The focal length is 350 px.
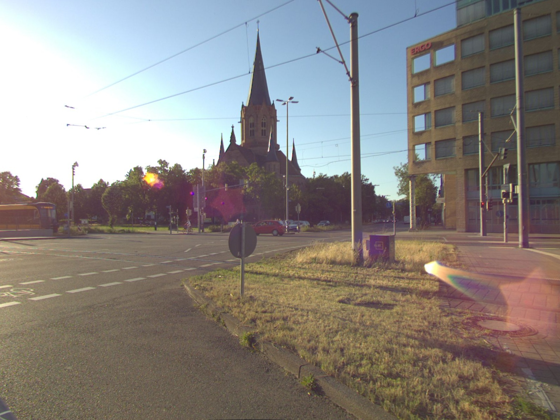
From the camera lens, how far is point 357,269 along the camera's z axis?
9.63 metres

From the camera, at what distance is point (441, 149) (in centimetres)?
4164

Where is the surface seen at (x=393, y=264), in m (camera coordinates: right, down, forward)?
(3.03, 1.44, 9.72)

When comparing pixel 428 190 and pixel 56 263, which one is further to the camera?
pixel 428 190

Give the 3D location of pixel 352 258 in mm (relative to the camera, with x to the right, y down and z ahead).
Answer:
(2059, 1355, 10177)

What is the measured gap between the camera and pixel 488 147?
38337 millimetres

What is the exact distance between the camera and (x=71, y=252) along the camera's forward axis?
14.9m

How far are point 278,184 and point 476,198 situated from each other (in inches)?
1618

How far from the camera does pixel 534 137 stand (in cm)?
3628

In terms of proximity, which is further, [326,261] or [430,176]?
[430,176]

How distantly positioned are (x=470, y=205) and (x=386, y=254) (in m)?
36.1

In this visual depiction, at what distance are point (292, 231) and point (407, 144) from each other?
2116cm

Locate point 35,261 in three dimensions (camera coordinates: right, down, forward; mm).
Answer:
(-8460, 1743, 11471)

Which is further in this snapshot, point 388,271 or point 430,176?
point 430,176

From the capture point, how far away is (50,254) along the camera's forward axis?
1413cm

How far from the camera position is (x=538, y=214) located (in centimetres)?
3651

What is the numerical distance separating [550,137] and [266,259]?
36.4 meters

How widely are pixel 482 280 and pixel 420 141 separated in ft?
126

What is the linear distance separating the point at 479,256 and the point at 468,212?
31.1 m

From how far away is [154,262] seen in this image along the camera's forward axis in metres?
11.5

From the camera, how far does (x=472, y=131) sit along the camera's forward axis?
39.4m

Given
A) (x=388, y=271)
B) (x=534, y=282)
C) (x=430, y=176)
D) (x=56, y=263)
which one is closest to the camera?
(x=534, y=282)

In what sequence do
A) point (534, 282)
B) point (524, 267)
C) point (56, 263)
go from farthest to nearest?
1. point (56, 263)
2. point (524, 267)
3. point (534, 282)
